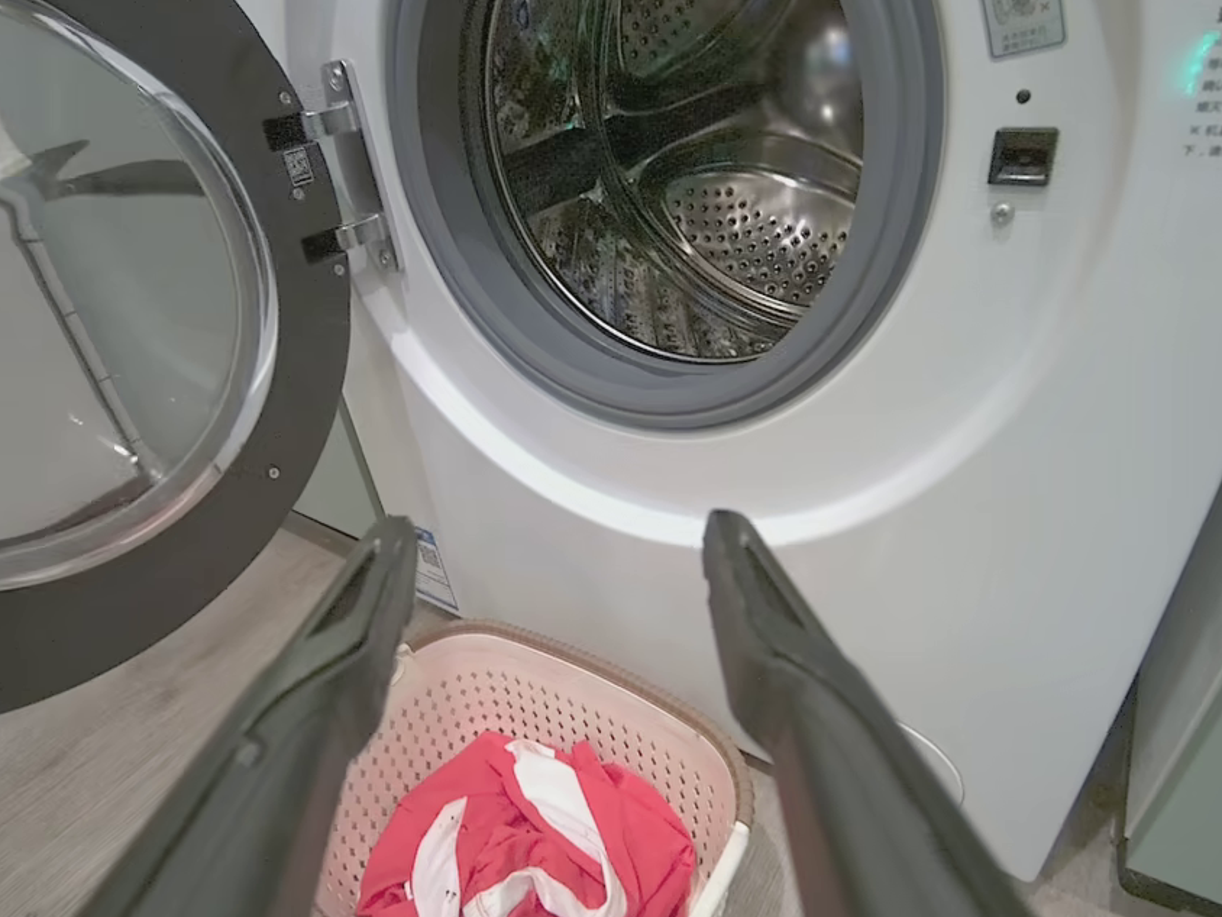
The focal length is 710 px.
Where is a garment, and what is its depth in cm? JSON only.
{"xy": [532, 849], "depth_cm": 46.0}
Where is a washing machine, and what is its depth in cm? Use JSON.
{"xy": [769, 207], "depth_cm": 72.6}
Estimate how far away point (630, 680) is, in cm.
50.5
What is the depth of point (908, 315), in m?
0.344
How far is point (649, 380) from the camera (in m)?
0.490
